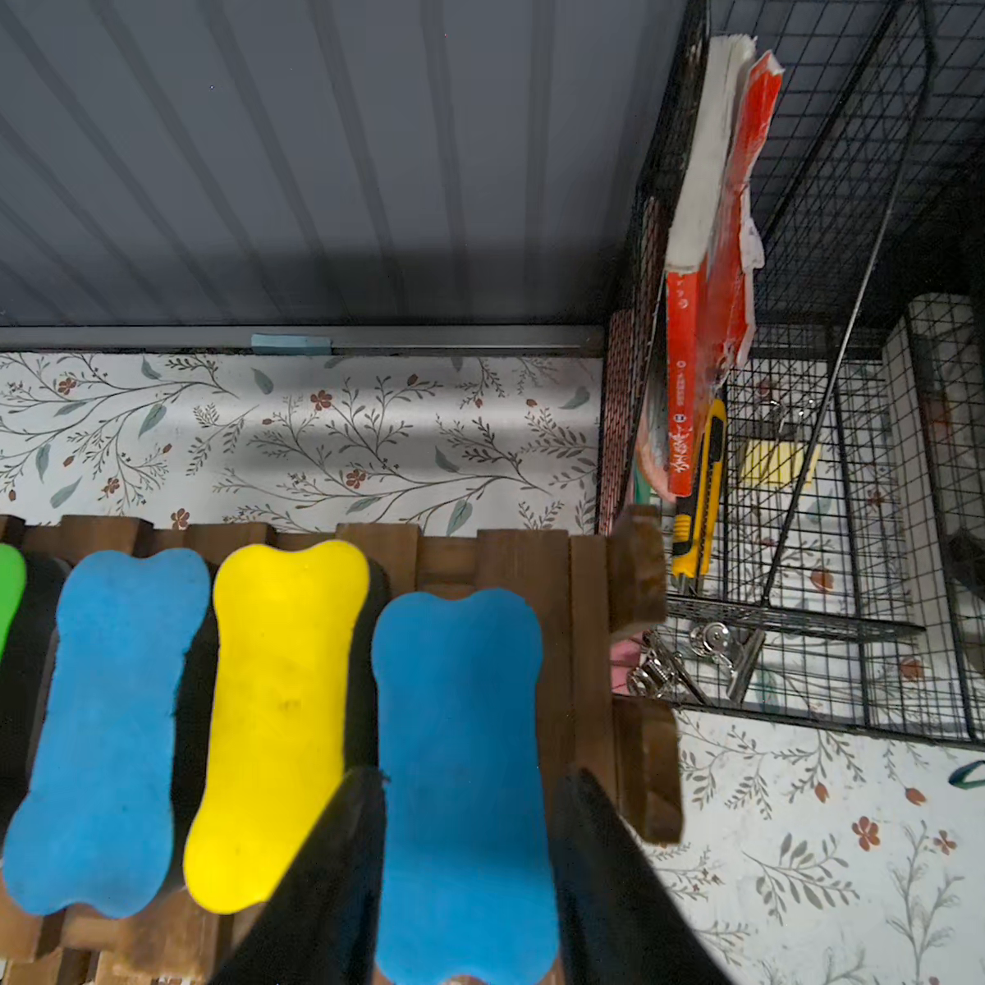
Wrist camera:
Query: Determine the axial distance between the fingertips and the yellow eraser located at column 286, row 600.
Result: approx. 4.2 cm
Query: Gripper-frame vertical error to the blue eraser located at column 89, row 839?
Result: down 2.8 cm
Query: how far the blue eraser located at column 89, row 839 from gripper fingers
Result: approx. 8.7 cm
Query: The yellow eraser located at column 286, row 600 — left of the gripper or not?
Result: yes
